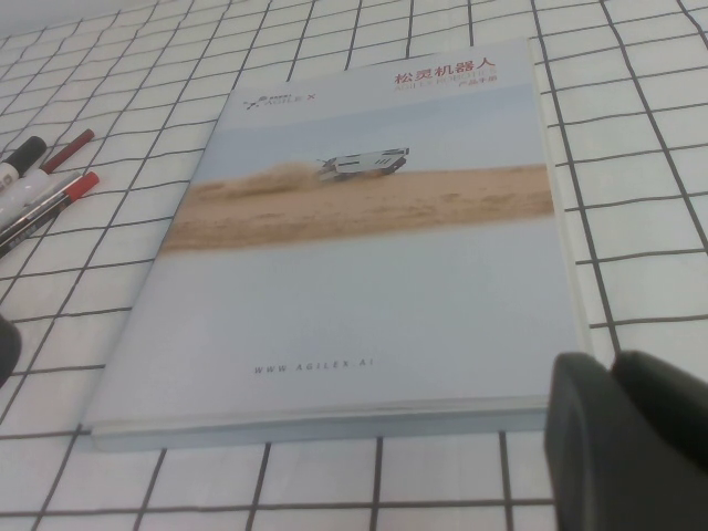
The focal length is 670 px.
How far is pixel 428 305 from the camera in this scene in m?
0.302

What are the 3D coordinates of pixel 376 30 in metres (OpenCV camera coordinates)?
(0.026, -0.199, 0.551)

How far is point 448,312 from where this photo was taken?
0.970 feet

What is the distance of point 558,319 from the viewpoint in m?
0.276

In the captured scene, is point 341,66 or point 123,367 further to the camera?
point 341,66

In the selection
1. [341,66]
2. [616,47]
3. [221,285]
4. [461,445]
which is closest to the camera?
[461,445]

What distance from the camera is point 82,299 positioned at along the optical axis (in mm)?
391

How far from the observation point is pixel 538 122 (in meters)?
0.387

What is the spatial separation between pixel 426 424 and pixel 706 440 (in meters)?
0.183

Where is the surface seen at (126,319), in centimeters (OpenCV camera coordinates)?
(-11.8, 2.5, 36.4)

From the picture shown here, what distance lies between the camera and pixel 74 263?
0.421m

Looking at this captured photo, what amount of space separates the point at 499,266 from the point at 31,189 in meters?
0.345

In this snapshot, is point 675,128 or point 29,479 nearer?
point 29,479

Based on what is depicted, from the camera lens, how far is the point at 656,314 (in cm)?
27.7

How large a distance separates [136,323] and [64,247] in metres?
0.125

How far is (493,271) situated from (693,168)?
0.397ft

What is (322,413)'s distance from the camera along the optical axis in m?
0.274

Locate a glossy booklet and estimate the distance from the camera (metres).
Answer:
(365, 289), 0.323 metres
